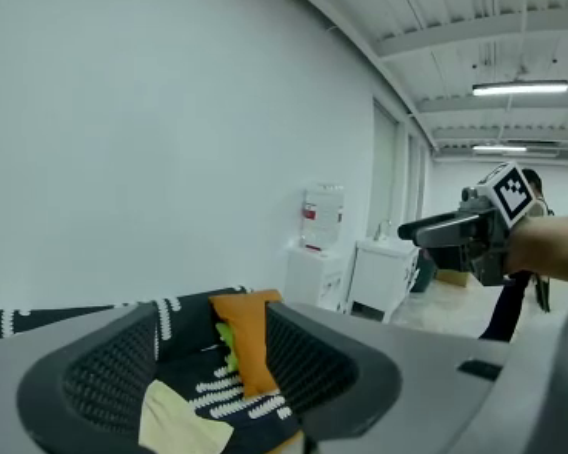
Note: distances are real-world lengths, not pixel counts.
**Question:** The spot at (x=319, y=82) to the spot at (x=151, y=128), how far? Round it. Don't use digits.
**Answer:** one hundred forty-seven centimetres

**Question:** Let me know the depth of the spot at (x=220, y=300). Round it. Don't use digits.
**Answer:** one hundred fifteen centimetres

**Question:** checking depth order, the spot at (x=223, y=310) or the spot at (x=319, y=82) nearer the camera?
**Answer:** the spot at (x=223, y=310)

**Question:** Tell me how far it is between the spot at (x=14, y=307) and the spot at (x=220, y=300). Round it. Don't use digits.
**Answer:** ninety-four centimetres

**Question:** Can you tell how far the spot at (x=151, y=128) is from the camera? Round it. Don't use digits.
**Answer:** eighty-three centimetres

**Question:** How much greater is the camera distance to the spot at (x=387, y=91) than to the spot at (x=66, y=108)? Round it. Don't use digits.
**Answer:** two hundred forty-eight centimetres

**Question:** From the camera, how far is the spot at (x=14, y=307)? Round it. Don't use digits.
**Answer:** fifty-one centimetres

